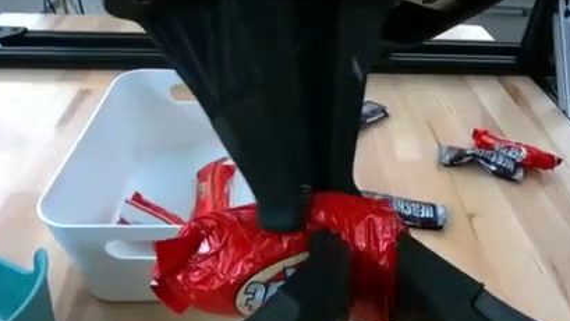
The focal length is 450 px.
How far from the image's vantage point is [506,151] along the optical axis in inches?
16.91

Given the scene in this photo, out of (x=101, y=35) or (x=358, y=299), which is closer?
(x=358, y=299)

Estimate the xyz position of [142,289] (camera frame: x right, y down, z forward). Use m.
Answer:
(-0.092, 0.085, 0.303)

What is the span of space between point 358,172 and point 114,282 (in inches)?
9.23

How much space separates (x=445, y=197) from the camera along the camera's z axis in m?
0.403

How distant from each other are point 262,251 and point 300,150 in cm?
2.6

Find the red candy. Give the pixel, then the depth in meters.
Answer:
(358, 274), 0.094 meters

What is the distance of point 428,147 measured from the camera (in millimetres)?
463

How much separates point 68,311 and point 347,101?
27.7cm

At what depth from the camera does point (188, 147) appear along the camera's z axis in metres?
0.442

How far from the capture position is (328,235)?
102mm

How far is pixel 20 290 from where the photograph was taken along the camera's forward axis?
0.282 meters

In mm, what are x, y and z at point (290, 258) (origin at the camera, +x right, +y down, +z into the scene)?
(2, 23, 107)

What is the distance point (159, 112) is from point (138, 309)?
0.189 meters

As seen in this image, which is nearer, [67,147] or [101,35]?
[67,147]

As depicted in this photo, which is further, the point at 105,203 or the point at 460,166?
the point at 460,166

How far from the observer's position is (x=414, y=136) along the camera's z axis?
479mm

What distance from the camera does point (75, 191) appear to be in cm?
31.6
